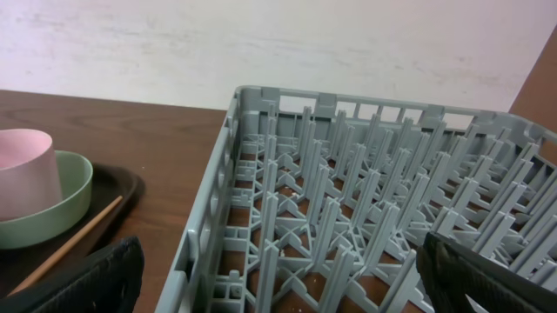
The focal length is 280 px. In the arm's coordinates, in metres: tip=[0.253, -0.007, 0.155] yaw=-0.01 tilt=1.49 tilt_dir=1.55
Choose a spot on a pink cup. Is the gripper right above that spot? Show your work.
Pink cup: at (30, 179)
Where the gripper would land: below the image
Offset right in the image: about -0.211 m
Offset up in the image: about 0.139 m
Image right, in the arm's axes = (cos(yaw), sin(yaw)) = (cos(-0.01), sin(-0.01)) = (1.000, -0.010)
Image up, in the arm's axes = (-sin(yaw), cos(yaw)) = (0.010, 1.000)
Move = offset right * image right + offset up * image up = -0.211 * (1.000, -0.010) + 0.139 * (0.010, 1.000) = (-0.210, 0.141) m
New position = tip + move = (0.253, -0.007) + (-0.210, 0.141) = (0.043, 0.134) m
Distance to move = sqrt((-0.210)^2 + 0.141^2) = 0.253 m
Lined up (within 0.02 m)? 0.253 >= 0.02, so no
